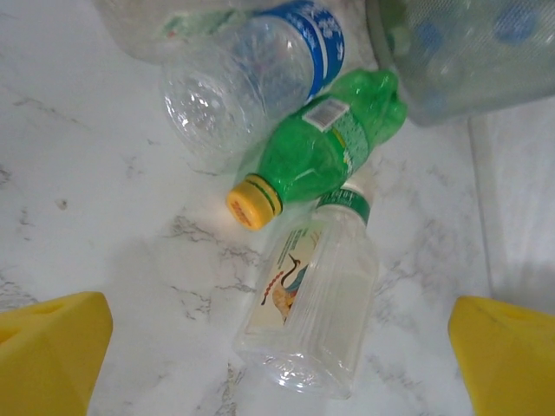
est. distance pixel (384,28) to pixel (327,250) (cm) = 30.0
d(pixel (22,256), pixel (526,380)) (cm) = 17.4
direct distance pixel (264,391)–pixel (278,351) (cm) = 6.9
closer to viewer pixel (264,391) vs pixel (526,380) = pixel (526,380)
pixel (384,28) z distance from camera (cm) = 37.6
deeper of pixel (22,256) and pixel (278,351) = pixel (278,351)
